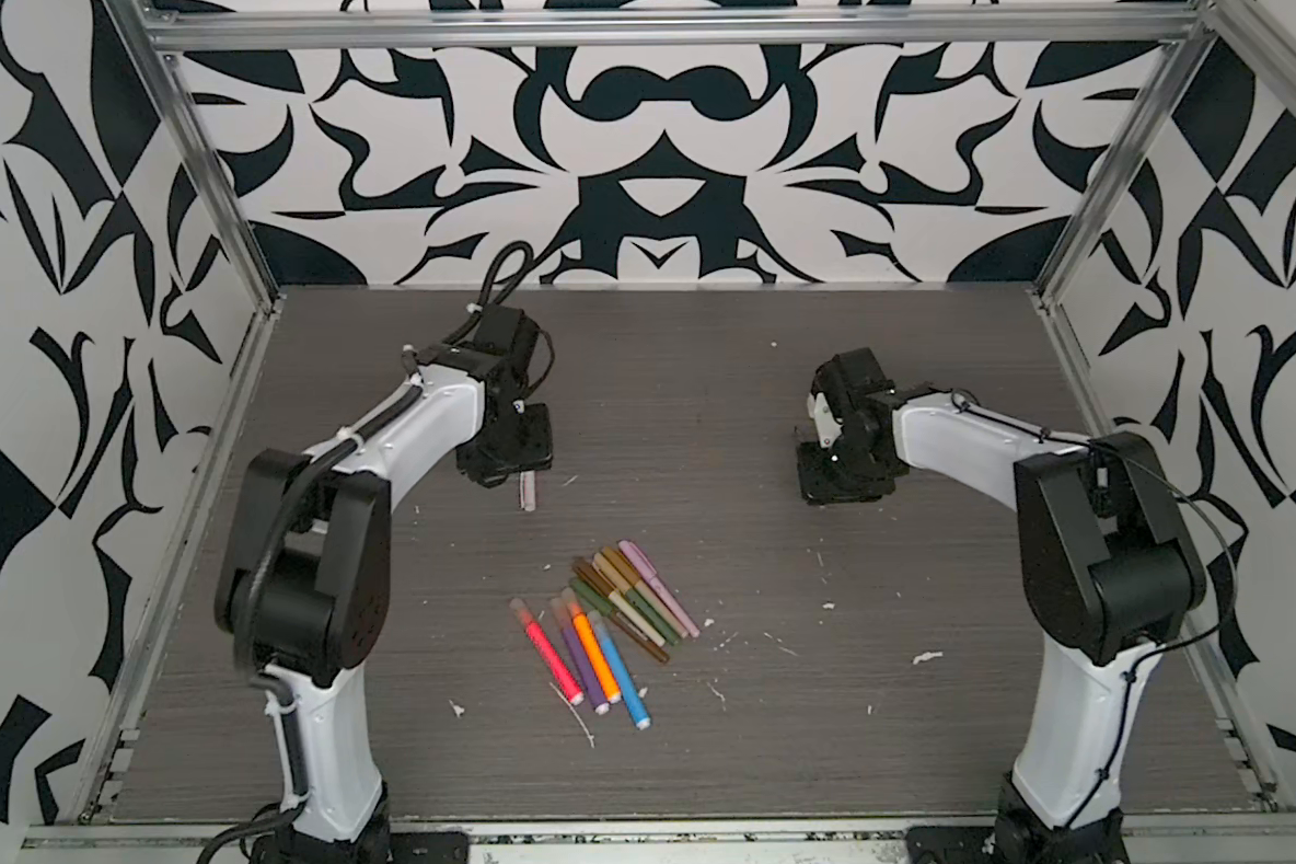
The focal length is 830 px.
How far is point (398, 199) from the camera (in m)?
1.148
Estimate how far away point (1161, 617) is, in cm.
53.8
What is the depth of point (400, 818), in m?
0.785
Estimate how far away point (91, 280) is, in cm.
87.9
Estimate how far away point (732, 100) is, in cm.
104.9
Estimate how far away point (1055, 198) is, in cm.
115.0
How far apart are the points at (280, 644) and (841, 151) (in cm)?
90.0
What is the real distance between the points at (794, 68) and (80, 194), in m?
0.813
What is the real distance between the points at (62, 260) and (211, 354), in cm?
31.3
